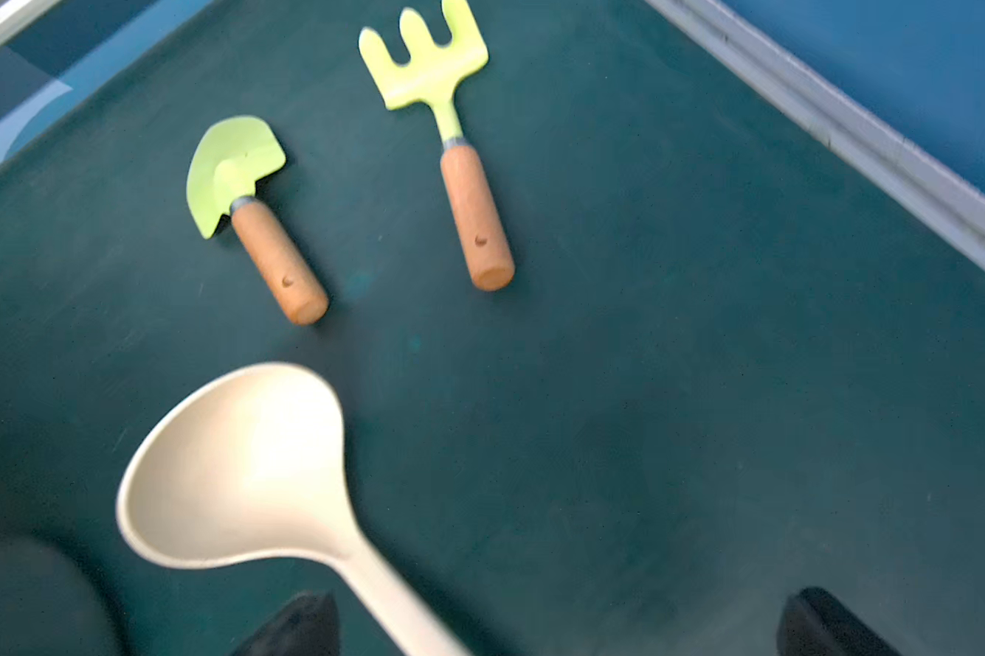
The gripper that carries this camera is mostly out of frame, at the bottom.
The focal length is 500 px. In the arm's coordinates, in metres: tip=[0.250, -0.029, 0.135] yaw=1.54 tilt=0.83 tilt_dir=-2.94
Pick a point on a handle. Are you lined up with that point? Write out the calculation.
Handle: pixel (424, 640)
Where the gripper would land, going straight down: (622, 580)
Error right in the image ≈ -0.083 m
Error up in the image ≈ -0.023 m
Image right, in the arm's axes = (cos(yaw), sin(yaw)) = (cos(1.54), sin(1.54)) = (0.031, 1.000)
Image up, in the arm's axes = (-sin(yaw), cos(yaw)) = (-1.000, 0.031)
Move = error right * image right + error up * image up = -0.083 * (0.031, 1.000) + (-0.023) * (-1.000, 0.031) = (0.020, -0.084) m
New position = tip + move = (0.250, -0.029) + (0.020, -0.084) = (0.270, -0.113) m
Distance to move = sqrt(0.020^2 + (-0.084)^2) = 0.086 m
Lined up (within 0.02 m)? 0.086 >= 0.02, so no
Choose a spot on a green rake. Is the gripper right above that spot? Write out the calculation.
Green rake: pixel (446, 96)
Where the gripper would land, going straight down: (622, 580)
Error right in the image ≈ -0.101 m
Error up in the image ≈ 0.262 m
Image right, in the arm's axes = (cos(yaw), sin(yaw)) = (cos(1.54), sin(1.54)) = (0.031, 1.000)
Image up, in the arm's axes = (-sin(yaw), cos(yaw)) = (-1.000, 0.031)
Move = error right * image right + error up * image up = -0.101 * (0.031, 1.000) + 0.262 * (-1.000, 0.031) = (-0.265, -0.093) m
New position = tip + move = (0.250, -0.029) + (-0.265, -0.093) = (-0.015, -0.122) m
Distance to move = sqrt((-0.265)^2 + (-0.093)^2) = 0.281 m
Lined up (within 0.02 m)? 0.281 >= 0.02, so no
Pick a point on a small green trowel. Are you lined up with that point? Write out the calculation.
Small green trowel: pixel (239, 180)
Where the gripper would land, going straight down: (622, 580)
Error right in the image ≈ -0.241 m
Error up in the image ≈ 0.220 m
Image right, in the arm's axes = (cos(yaw), sin(yaw)) = (cos(1.54), sin(1.54)) = (0.031, 1.000)
Image up, in the arm's axes = (-sin(yaw), cos(yaw)) = (-1.000, 0.031)
Move = error right * image right + error up * image up = -0.241 * (0.031, 1.000) + 0.220 * (-1.000, 0.031) = (-0.227, -0.234) m
New position = tip + move = (0.250, -0.029) + (-0.227, -0.234) = (0.023, -0.263) m
Distance to move = sqrt((-0.227)^2 + (-0.234)^2) = 0.326 m
Lined up (within 0.02 m)? 0.326 >= 0.02, so no
